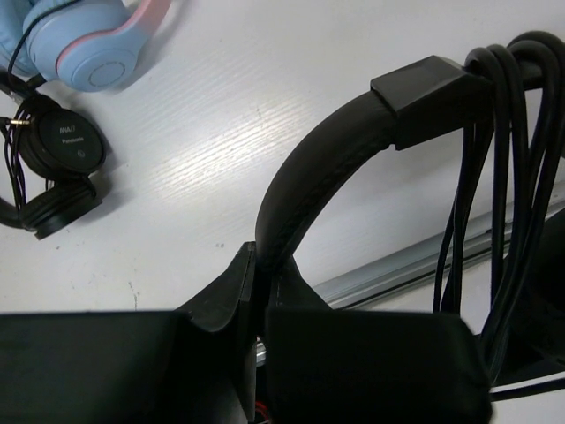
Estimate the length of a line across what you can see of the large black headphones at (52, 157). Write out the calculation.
Physical span ≈ 12.2 cm
Endpoints: (52, 101), (52, 233)
Apparent span = 233 - 101 = 132 px
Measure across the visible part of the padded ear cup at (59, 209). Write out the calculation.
Physical span ≈ 3.3 cm
Endpoints: (48, 191), (68, 223)
Apparent span = sqrt((68 - 48)^2 + (223 - 191)^2) = 38 px
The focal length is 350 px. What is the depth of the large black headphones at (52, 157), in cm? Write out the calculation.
Depth = focal length * physical span / apparent span = 350 * 12.2 / 132 = 32.3 cm
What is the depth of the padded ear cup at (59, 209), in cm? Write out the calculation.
Depth = focal length * physical span / apparent span = 350 * 3.3 / 38 = 30.4 cm
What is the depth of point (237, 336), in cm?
7.1
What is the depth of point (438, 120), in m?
0.087
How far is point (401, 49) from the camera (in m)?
0.306
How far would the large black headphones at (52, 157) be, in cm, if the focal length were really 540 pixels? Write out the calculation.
Depth = focal length * physical span / apparent span = 540 * 12.2 / 132 = 49.9 cm
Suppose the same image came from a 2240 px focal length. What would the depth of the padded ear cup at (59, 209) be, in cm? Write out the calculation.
Depth = focal length * physical span / apparent span = 2240 * 3.3 / 38 = 194.5 cm
